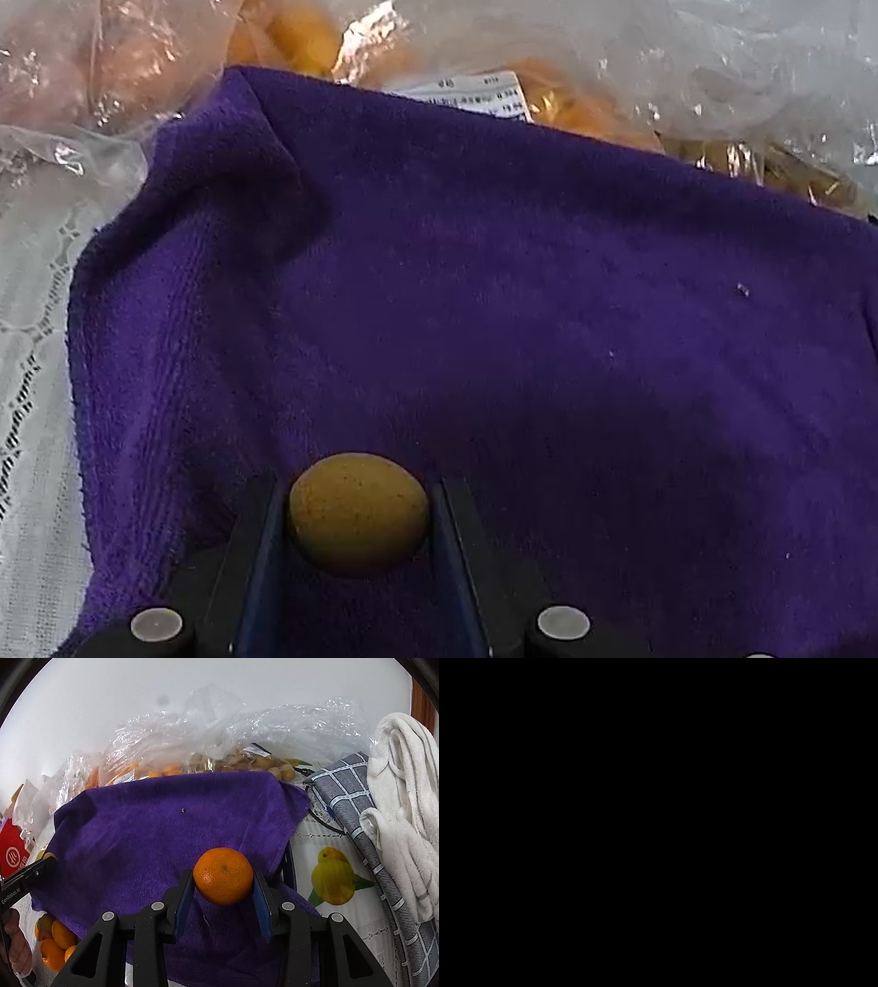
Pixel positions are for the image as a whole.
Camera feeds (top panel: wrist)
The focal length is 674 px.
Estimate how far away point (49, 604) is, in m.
0.123
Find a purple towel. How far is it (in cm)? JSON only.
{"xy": [586, 333], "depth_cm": 20.9}
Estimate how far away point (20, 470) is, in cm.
14.2
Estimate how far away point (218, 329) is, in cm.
14.7
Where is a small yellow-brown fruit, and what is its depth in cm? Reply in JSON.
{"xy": [359, 514], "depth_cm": 11.1}
